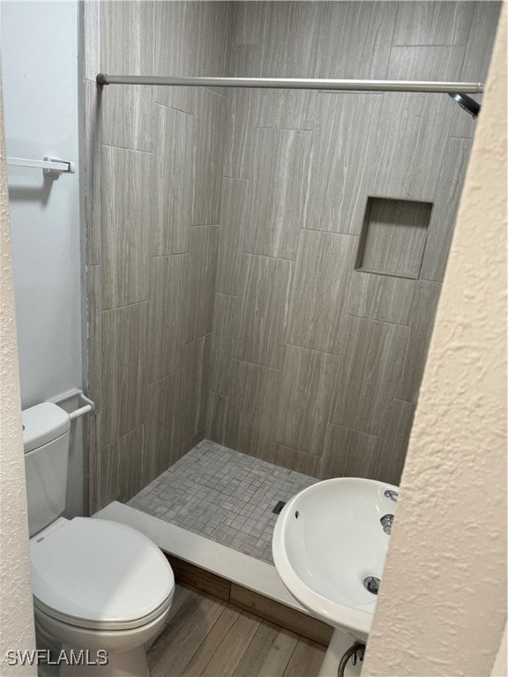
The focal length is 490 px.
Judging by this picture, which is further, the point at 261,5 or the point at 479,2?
the point at 261,5

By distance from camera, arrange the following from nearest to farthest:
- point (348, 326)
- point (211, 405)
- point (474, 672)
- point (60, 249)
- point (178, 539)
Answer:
point (474, 672)
point (60, 249)
point (178, 539)
point (348, 326)
point (211, 405)

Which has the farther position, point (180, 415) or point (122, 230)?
point (180, 415)

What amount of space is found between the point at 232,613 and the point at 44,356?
4.03 feet

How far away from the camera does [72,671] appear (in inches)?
60.0

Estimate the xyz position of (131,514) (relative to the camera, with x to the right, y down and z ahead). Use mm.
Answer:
(-530, 763, 2125)

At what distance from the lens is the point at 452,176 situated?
2025mm

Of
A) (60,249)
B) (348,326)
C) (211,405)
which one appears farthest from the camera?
(211,405)

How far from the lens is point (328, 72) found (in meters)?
2.16

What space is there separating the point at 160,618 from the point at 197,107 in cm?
200

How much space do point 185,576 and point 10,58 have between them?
1917 mm

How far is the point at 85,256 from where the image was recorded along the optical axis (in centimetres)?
177

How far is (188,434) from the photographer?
2742 millimetres

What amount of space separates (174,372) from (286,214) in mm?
961

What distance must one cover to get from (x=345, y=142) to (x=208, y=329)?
117 cm

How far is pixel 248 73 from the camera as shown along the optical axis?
2.32 m

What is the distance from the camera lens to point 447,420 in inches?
16.6

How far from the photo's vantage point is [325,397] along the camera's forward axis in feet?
8.30

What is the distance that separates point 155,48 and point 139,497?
1.95 meters

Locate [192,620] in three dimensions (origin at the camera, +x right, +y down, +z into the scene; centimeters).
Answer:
(-24, 109, 189)

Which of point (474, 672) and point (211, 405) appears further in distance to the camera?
point (211, 405)

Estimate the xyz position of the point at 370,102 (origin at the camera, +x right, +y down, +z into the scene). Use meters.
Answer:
(0.50, -1.01, 2.09)

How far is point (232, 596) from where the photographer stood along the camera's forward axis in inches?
76.2
